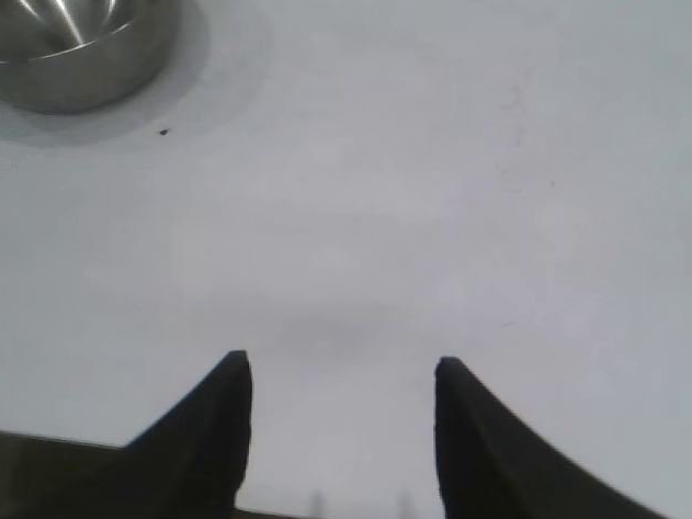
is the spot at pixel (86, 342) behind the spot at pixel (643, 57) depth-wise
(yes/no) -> No.
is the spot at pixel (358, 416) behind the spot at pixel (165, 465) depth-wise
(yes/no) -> Yes.
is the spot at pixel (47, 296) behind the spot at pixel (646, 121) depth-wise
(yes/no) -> No.
